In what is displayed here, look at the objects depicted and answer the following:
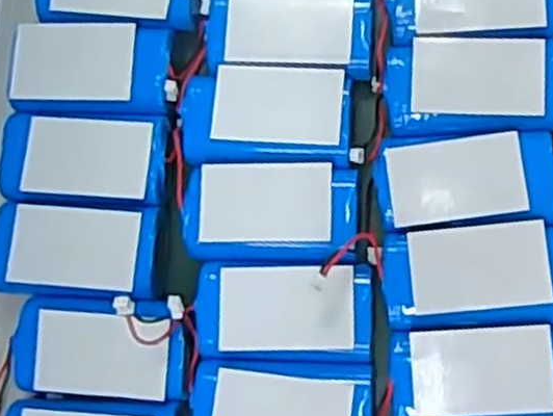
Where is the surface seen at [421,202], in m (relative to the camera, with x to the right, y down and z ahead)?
(0.054, -0.002, 0.298)

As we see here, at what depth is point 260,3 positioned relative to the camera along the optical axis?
0.320 meters

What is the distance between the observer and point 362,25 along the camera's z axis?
0.316 m

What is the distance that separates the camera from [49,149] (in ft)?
1.076

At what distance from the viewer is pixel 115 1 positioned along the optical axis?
33.1 cm

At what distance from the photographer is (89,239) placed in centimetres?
31.9

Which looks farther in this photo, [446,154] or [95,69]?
[95,69]

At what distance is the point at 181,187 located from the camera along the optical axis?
0.319 m

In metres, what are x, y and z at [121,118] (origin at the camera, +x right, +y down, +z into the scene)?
(-0.061, -0.036, 0.326)

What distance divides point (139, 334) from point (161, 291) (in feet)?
0.080

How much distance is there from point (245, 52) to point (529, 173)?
0.394 feet

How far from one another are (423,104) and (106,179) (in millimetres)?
127

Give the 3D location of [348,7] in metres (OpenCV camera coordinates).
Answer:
(0.029, -0.080, 0.314)

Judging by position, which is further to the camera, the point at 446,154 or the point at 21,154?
the point at 21,154

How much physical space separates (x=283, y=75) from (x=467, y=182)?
83 mm

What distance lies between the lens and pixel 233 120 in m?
0.316

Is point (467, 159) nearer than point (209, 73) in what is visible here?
Yes

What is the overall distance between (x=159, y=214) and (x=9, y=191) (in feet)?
0.201

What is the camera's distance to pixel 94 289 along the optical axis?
316mm

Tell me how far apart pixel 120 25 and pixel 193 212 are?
83 mm

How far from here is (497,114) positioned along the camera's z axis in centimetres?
29.6
